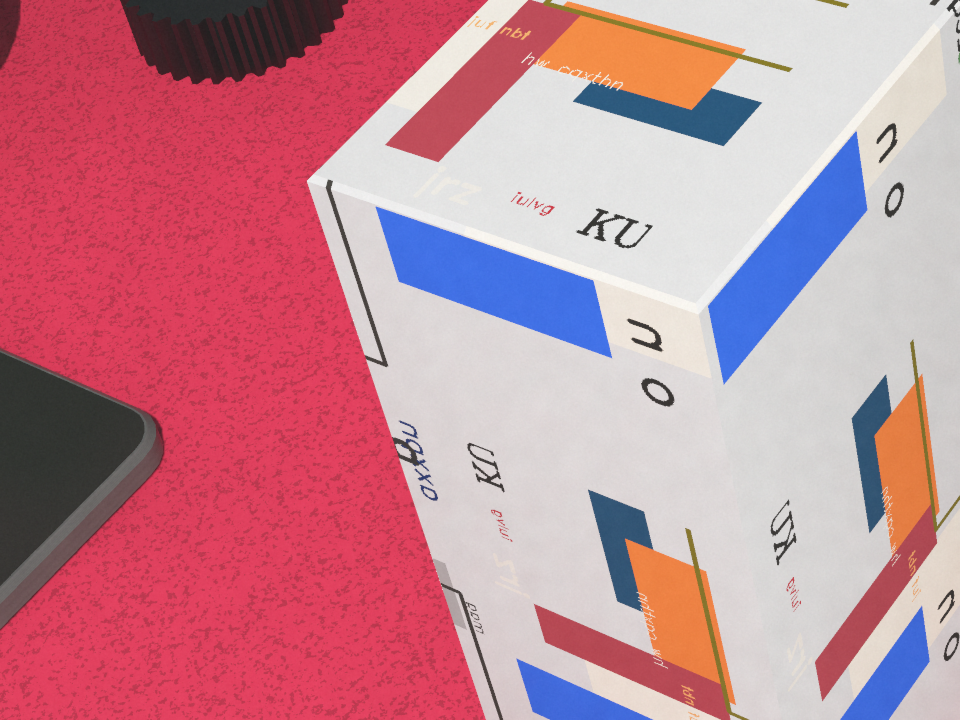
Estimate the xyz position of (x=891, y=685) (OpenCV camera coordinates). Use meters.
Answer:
(0.062, 0.049, 0.387)

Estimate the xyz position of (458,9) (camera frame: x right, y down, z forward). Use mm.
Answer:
(-5, -85, 624)

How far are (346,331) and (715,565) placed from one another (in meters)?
0.22

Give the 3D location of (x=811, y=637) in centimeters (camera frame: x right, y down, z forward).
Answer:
(4.6, 3.9, 35.9)

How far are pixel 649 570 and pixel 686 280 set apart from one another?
0.06 m

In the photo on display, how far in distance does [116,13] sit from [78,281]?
101 mm

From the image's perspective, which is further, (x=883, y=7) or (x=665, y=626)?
(x=665, y=626)

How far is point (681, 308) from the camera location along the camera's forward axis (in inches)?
12.08

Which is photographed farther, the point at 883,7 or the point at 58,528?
the point at 58,528

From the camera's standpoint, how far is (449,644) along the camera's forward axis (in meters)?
0.48

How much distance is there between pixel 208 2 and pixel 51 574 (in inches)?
6.51

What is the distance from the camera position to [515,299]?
328 mm

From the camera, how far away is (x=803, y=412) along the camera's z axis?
1.101 ft

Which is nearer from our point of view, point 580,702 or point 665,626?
point 665,626

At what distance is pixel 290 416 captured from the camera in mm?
534

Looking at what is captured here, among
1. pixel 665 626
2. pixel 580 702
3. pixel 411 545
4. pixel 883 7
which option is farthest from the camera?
pixel 411 545

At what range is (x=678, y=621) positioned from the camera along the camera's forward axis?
1.174 feet

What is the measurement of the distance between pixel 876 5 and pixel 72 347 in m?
0.27

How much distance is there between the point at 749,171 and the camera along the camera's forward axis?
0.32 meters

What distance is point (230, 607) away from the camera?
1.637 feet

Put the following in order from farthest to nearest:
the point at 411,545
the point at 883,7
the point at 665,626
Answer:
the point at 411,545 → the point at 665,626 → the point at 883,7

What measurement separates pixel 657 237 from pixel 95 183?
31.1 cm

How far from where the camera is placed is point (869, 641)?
0.38 meters
